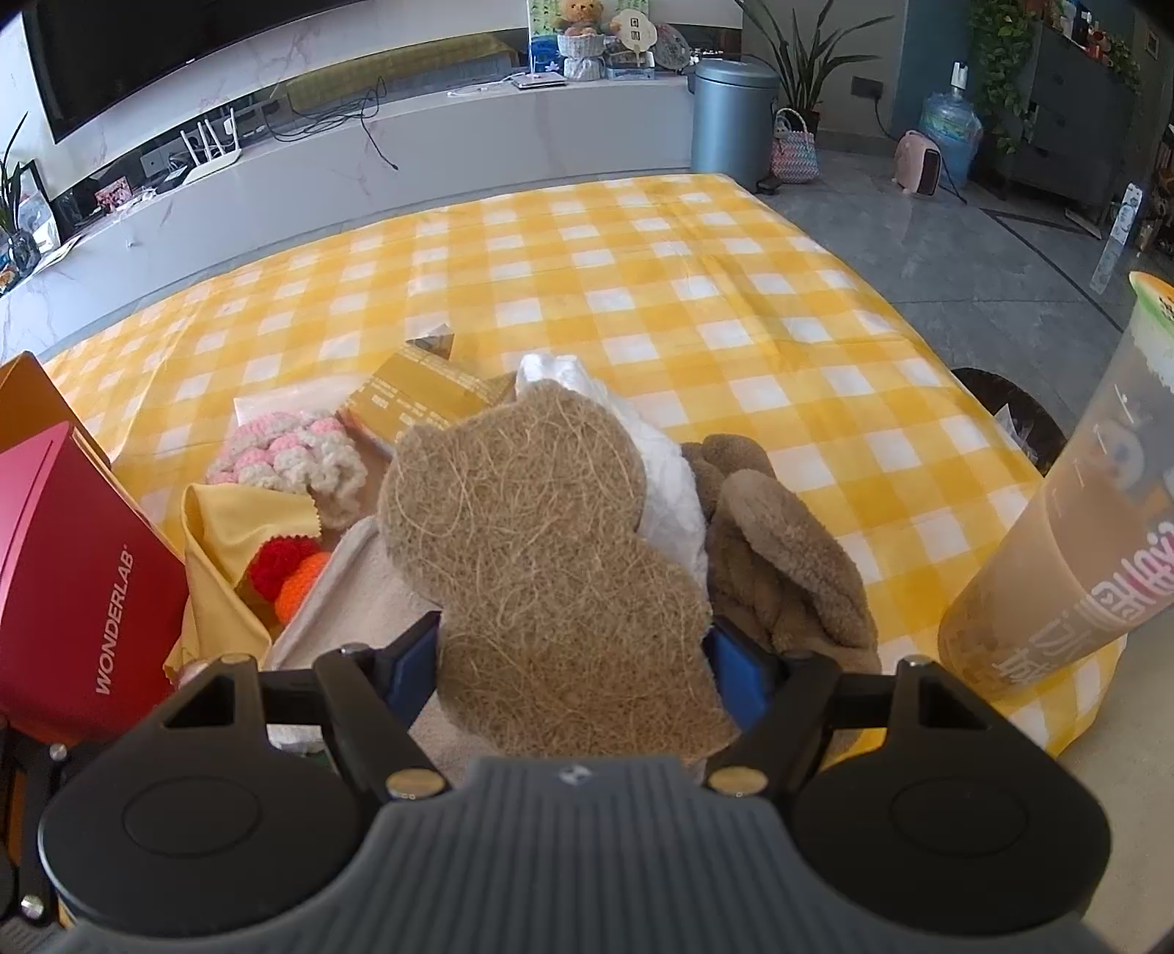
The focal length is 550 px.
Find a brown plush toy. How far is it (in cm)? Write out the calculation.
Position in the image: (572, 634)
Edge pixels: (441, 633), (661, 555)
Span in pixels = √((661 − 441)² + (633 − 555)²) = 233 px
Actual span ≈ 5.1 cm
Depth = focal length × actual span / span in pixels = 550 × 5.1 / 233 = 12.0 cm
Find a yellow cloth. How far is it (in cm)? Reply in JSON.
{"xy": [230, 521], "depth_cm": 19.7}
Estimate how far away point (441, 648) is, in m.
0.114
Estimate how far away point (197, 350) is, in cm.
34.3
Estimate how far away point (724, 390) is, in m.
0.286
